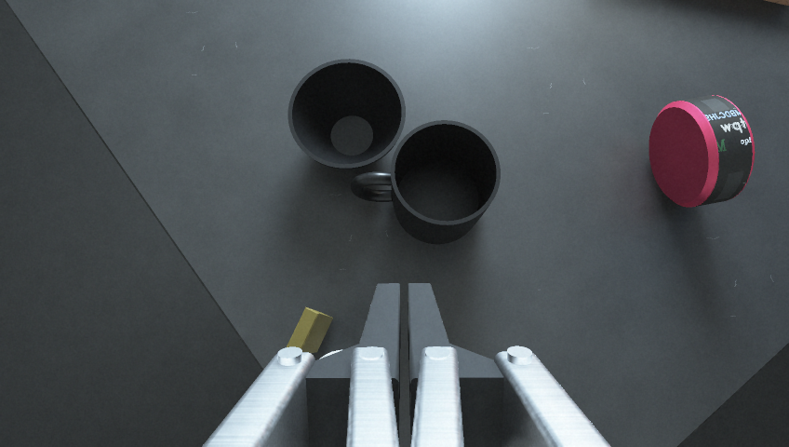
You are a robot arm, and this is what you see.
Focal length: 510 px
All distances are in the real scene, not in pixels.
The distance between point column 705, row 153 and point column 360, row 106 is 274mm.
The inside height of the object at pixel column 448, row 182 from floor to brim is 74mm.
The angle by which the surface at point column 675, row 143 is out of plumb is 0 degrees.
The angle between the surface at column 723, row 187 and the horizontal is 59 degrees.
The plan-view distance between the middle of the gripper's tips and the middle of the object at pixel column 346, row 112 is 174mm.
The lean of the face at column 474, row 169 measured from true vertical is 1 degree.
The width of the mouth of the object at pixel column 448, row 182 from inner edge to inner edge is 73mm.
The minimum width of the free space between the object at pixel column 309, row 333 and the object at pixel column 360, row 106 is 110mm.
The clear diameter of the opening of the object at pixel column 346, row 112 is 88mm.
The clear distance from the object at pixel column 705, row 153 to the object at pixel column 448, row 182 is 150mm.
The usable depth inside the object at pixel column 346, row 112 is 48mm.
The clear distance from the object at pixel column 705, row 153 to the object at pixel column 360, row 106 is 209mm.
